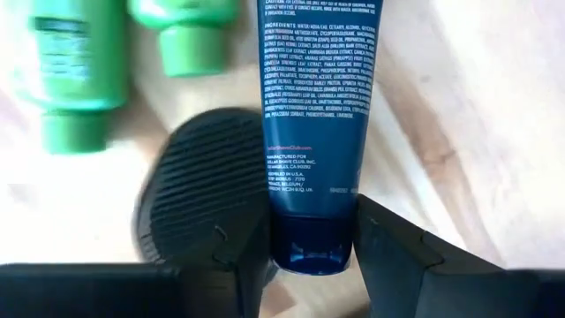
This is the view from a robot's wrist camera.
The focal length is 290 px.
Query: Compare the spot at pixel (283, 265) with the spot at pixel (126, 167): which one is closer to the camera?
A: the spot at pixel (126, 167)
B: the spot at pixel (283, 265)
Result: B
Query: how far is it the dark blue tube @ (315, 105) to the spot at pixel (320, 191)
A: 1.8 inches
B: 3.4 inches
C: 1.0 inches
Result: C
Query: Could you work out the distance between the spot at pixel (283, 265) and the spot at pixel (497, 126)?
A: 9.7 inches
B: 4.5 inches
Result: B
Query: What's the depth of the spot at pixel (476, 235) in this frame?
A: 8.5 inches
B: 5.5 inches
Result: B
